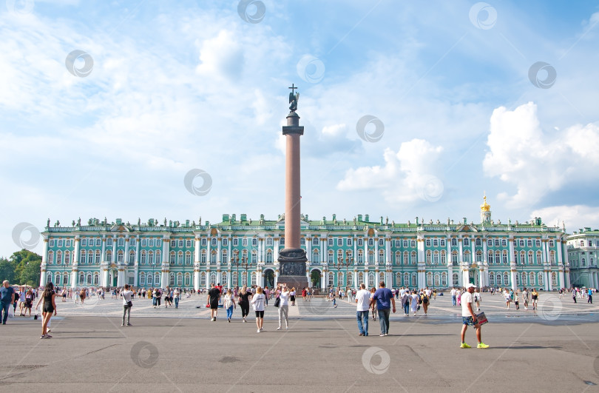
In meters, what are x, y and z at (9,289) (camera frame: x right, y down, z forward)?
(-10.67, 3.43, 19.06)

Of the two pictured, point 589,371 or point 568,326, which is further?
point 568,326

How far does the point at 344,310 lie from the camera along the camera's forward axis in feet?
106

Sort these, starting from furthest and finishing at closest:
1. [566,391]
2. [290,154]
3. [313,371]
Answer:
[290,154] > [313,371] > [566,391]

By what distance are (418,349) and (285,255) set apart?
132ft

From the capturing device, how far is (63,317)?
960 inches

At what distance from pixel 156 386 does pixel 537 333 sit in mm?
12970

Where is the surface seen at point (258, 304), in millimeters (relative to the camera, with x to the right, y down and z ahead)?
(-1400, 3682, 17641)

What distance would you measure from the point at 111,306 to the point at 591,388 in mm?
34887

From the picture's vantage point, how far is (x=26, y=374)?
29.2 feet

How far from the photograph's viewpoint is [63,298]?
48.5 m

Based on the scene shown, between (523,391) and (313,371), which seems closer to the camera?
(523,391)

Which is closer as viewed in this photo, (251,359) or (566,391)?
(566,391)

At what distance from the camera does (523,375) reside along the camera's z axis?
916 cm

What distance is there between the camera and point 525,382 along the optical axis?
862 centimetres

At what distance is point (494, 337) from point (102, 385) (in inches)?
442

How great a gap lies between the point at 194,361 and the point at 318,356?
2.71 meters

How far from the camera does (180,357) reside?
11094 millimetres

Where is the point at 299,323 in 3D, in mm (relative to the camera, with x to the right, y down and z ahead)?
(15, 5133, 20875)

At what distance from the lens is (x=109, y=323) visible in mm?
20766

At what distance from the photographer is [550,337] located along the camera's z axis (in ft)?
50.1

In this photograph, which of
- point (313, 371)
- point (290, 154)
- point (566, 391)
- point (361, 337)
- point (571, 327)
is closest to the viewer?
point (566, 391)

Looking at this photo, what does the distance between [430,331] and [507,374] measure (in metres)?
8.07
